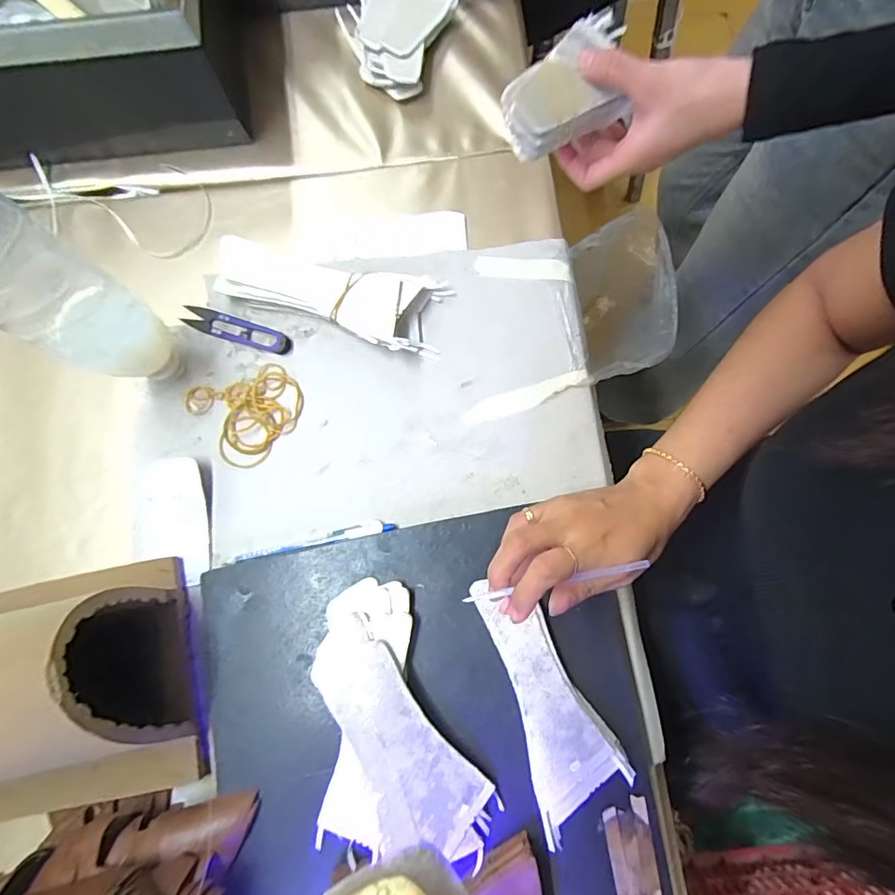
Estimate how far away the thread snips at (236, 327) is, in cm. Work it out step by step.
Opposite edges: (181, 318), (290, 352)
True size across the line of sight ≈ 10.0 cm
Size in the image = √((290 − 181)² + (352 − 318)²) = 114 px
Focal length ≈ 500 px
Depth = focal length × true size ÷ size in the image = 500 × 10.0 ÷ 114 = 43.9 cm
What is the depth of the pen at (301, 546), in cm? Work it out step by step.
Opposite edges: (227, 561), (395, 523)
True size across the line of sight ≈ 13.9 cm
Size in the image = √((395 − 227)² + (561 − 523)²) = 172 px
Depth = focal length × true size ÷ size in the image = 500 × 13.9 ÷ 172 = 40.4 cm
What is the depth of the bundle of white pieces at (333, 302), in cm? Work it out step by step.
Opposite edges: (219, 244), (454, 293)
True size across the line of sight ≈ 20.7 cm
Size in the image = √((454 − 219)² + (293 − 244)²) = 240 px
Depth = focal length × true size ÷ size in the image = 500 × 20.7 ÷ 240 = 43.1 cm
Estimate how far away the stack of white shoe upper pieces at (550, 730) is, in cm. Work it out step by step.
Opposite edges: (472, 584), (559, 847)
True size across the line of sight ≈ 19.9 cm
Size in the image = √((559 − 472)² + (847 − 584)²) = 277 px
Depth = focal length × true size ÷ size in the image = 500 × 19.9 ÷ 277 = 35.9 cm
